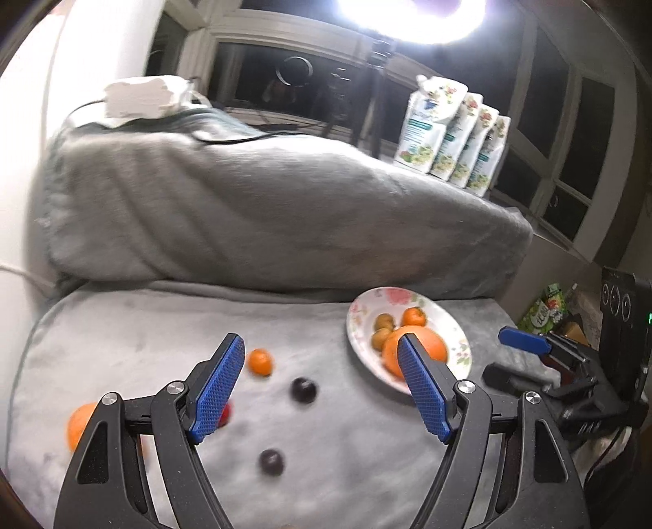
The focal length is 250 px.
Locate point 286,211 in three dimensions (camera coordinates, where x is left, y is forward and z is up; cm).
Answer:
(3.6, 25.4, 6.2)

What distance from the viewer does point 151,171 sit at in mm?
201

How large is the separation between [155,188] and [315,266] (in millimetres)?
208

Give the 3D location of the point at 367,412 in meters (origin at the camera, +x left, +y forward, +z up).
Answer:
(-0.048, 0.228, -0.148)

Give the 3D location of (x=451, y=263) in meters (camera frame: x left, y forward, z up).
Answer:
(-0.218, 0.380, 0.012)

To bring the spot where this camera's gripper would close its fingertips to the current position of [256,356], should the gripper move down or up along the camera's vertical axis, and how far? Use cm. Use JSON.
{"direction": "down", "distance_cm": 5.1}

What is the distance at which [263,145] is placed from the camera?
0.229m

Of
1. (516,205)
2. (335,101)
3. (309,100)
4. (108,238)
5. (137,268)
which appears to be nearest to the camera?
(108,238)

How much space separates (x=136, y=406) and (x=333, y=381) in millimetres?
219

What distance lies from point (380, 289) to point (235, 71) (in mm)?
1021

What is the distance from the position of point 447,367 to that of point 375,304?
0.844ft

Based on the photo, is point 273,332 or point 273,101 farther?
point 273,101

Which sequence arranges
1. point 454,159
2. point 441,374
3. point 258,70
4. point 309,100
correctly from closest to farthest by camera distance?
point 441,374, point 454,159, point 258,70, point 309,100

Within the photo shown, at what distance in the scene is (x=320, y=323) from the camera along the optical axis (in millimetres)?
318

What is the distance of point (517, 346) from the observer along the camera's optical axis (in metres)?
0.182

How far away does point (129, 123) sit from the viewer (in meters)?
0.200

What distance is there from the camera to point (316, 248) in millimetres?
289

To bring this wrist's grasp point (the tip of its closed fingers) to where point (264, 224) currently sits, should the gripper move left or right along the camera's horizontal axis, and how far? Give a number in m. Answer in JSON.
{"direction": "left", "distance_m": 0.060}

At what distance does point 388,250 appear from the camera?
31.6cm

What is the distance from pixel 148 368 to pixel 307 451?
0.577 feet

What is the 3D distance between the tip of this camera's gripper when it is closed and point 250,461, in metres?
0.145

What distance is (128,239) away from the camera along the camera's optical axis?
23.7cm

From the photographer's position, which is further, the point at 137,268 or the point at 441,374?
the point at 137,268

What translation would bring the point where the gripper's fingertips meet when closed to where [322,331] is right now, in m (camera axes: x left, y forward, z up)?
(-0.002, 0.176, -0.041)

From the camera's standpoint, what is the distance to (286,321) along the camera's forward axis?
0.306 meters

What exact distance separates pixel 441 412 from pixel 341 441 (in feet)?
0.575

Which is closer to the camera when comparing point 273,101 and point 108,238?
point 108,238
